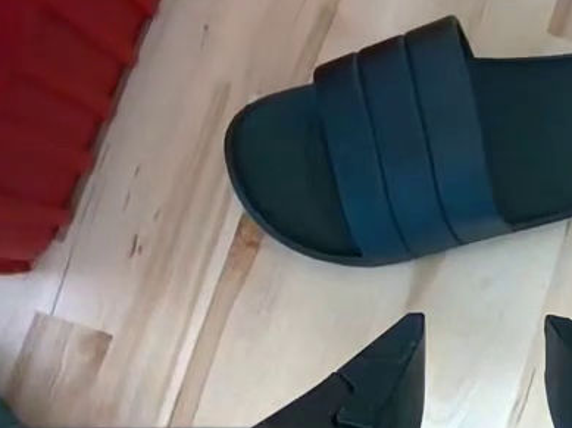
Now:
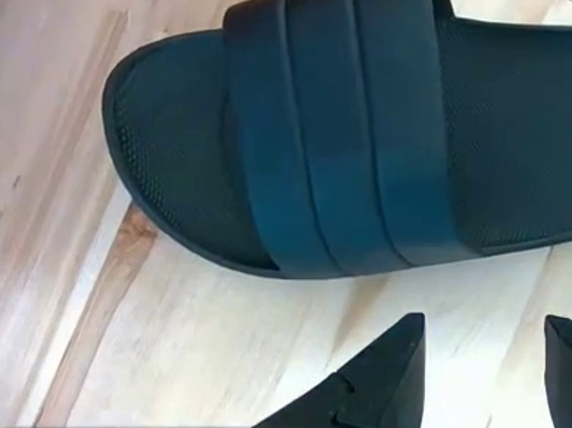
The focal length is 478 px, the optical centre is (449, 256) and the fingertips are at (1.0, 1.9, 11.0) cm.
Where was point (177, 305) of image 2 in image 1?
[279, 297]
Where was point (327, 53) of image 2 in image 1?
[390, 91]
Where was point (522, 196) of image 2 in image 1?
[541, 177]
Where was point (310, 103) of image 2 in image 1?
[382, 126]
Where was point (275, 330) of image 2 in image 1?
[357, 310]
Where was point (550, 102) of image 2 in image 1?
[553, 109]
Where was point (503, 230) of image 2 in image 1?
[528, 209]
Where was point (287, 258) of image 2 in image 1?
[370, 241]
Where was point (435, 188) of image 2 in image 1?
[479, 178]
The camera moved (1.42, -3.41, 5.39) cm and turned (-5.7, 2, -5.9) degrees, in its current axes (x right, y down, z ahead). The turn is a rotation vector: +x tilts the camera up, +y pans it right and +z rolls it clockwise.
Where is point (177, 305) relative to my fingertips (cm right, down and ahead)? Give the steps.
In image 1: (279, 297)
Lens distortion: small
With the camera's turn undone = (279, 297) rotated by (5.7, -2, 5.9) degrees = (259, 231)
Disparity in x = 259 - 177 = 82 px
Pixels from centre = 259 - 449 = -190 px
Depth = (focal length · move right - pixels from centre · move ahead) / disparity = (478 · 1.42 - (-190) · 5.39) / 82 = (678.76 - (-1024.1)) / 82 = 1702.86 / 82 = 20.8 cm
Right of the camera = (x - centre x) · depth / focal length = (177 - 449) · 20.8 / 478 = -11.8 cm
Down from the camera = (y - centre y) · depth / focal length = (305 - 256) · 20.8 / 478 = 2.1 cm
Offset = (right, down, depth) - fingertips = (-11.8, 2.1, 20.8) - (1.0, 1.9, 11.0) = (-12.8, 0.2, 9.8) cm
Between the fingers? no
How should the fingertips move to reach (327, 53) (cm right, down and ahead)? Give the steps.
In image 1: (390, 91)
Lens distortion: small
With the camera's turn undone = (390, 91) rotated by (5.7, -2, 5.9) degrees = (391, 28)
Disparity in x = 391 - 327 = 64 px
Pixels from centre = 391 - 449 = -58 px
Depth = (focal length · move right - pixels from centre · move ahead) / disparity = (478 · 1.42 - (-58) · 5.39) / 64 = (678.76 - (-312.62)) / 64 = 991.38 / 64 = 15.5 cm
Right of the camera = (x - centre x) · depth / focal length = (327 - 449) · 15.5 / 478 = -4.0 cm
Down from the camera = (y - centre y) · depth / focal length = (53 - 256) · 15.5 / 478 = -6.6 cm
Offset = (right, down, depth) - fingertips = (-4.0, -6.6, 15.5) - (1.0, 1.9, 11.0) = (-5.0, -8.5, 4.5) cm
Between the fingers? no
